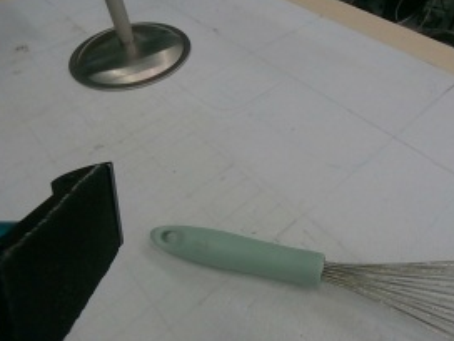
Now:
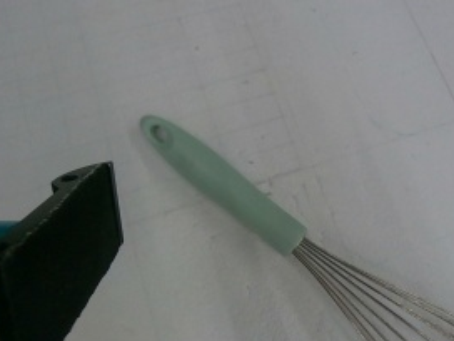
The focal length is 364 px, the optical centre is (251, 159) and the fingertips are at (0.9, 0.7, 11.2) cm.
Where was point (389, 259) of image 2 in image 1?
[405, 257]
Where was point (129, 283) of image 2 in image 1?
out of view
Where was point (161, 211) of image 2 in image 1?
[194, 304]
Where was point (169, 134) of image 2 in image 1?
[179, 233]
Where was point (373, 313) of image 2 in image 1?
[423, 302]
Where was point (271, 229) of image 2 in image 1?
[295, 267]
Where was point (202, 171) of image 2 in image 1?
[218, 249]
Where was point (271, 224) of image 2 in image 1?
[293, 263]
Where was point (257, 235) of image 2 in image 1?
[288, 284]
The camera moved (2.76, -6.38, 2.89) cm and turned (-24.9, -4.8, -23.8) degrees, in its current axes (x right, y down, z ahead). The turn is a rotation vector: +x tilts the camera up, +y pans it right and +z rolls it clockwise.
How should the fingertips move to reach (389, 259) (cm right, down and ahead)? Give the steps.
In image 1: (405, 257)
Lens distortion: small
Without the rotation = (405, 257) rotated by (24.9, 4.8, 23.8) degrees = (412, 160)
Shift in y = 160 - 259 = -99 px
Pixels from centre = 160 - 159 = 1 px
Depth = (focal length * move down - pixels from centre * move ahead) / shift = (364 * (-6.38) - 1 * 2.89) / (-99) = (-2322.32 - 2.89) / (-99) = -2325.21 / (-99) = 23.5 cm
Right of the camera = (x - centre x) * depth / focal length = (389 - 251) * 23.5 / 364 = 8.9 cm
Down from the camera = (y - centre y) * depth / focal length = (259 - 159) * 23.5 / 364 = 6.5 cm
Offset = (right, down, depth) - fingertips = (8.9, 6.5, 23.5) - (0.9, 0.7, 11.2) = (8.0, 5.8, 12.3) cm
Between the fingers? no
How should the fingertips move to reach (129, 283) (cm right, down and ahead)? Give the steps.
In image 1: out of view, so can't triangulate
Depth by eye: about 21.7 cm
Right of the camera = (x - centre x) * depth / focal length = (129 - 251) * 21.7 / 364 = -7.3 cm
Down from the camera = (y - centre y) * depth / focal length = (283 - 159) * 21.7 / 364 = 7.4 cm
Offset = (right, down, depth) - fingertips = (-7.3, 7.4, 21.7) - (0.9, 0.7, 11.2) = (-8.2, 6.7, 10.5) cm
Between the fingers? no
